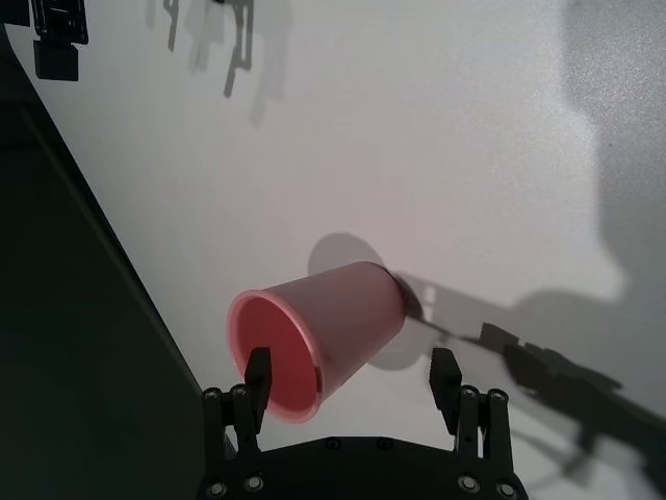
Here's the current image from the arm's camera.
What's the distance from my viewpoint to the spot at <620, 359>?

0.167 m.

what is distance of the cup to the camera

0.186 m.

